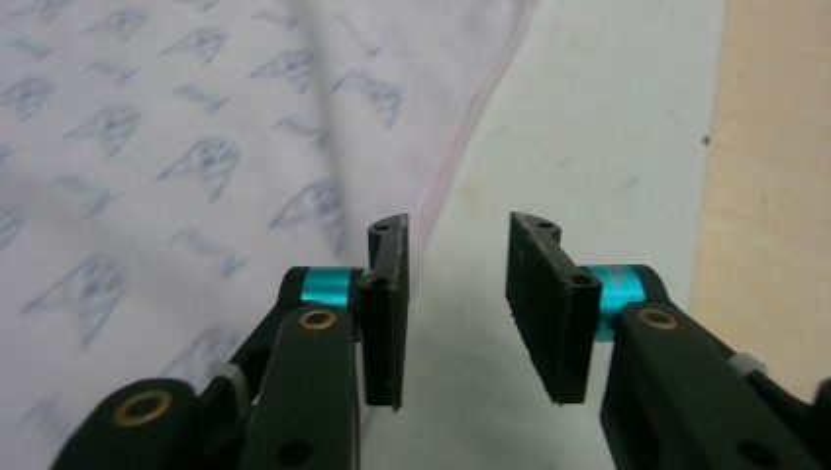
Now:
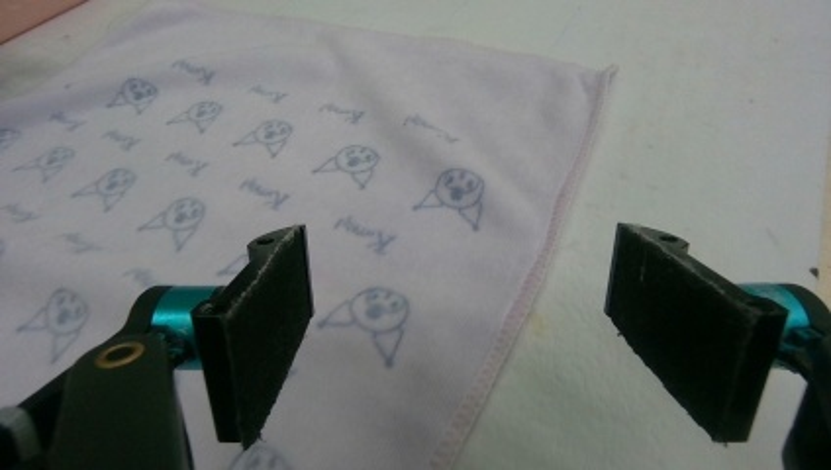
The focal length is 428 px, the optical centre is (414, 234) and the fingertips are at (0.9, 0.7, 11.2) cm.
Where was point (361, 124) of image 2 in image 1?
[296, 29]
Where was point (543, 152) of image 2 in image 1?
[463, 58]
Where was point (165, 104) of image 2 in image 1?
[81, 12]
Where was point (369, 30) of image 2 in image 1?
out of view
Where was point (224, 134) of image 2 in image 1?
[150, 42]
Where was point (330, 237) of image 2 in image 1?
[272, 136]
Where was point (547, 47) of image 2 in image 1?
out of view
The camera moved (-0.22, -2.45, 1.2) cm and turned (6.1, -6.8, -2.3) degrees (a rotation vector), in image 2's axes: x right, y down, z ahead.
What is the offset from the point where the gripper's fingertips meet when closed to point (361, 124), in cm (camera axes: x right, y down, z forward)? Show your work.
Match in image 1: (296, 29)
Lens distortion: small
Without the rotation = (296, 29) rotated by (-6.1, 6.8, 2.3) degrees = (360, 83)
Shift in y = 83 − 124 = -41 px
Pixels from centre = 83 − 234 = -151 px
Depth = (focal length × move down − pixels from centre × move ahead) ÷ shift = (428 × (-2.45) − (-151) × 1.2) ÷ (-41) = (-1048.6 − (-181.2)) ÷ (-41) = -867.4 ÷ (-41) = 21.2 cm
Right of the camera = (x − centre x) × depth ÷ focal length = (361 − 414) × 21.2 ÷ 428 = -2.6 cm
Down from the camera = (y − centre y) × depth ÷ focal length = (124 − 234) × 21.2 ÷ 428 = -5.4 cm
Offset = (right, down, depth) − fingertips = (-2.6, -5.4, 21.2) − (0.9, 0.7, 11.2) = (-3.5, -6.1, 10.0) cm
Is that point where the fingertips would close? no
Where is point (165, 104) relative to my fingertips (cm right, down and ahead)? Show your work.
Match in image 1: (81, 12)
Lens distortion: small
Without the rotation = (81, 12) rotated by (-6.1, 6.8, 2.3) degrees = (176, 71)
Shift in y = 71 − 104 = -33 px
Pixels from centre = 71 − 234 = -163 px
Depth = (focal length × move down − pixels from centre × move ahead) ÷ shift = (428 × (-2.45) − (-163) × 1.2) ÷ (-33) = (-1048.6 − (-195.6)) ÷ (-33) = -853 ÷ (-33) = 25.8 cm
Right of the camera ≈ -15.2 cm
Down from the camera ≈ -7.9 cm
Offset = (right, down, depth) − fingertips = (-15.2, -7.9, 25.8) − (0.9, 0.7, 11.2) = (-16.1, -8.6, 14.6) cm
Is that point where the fingertips would close? no
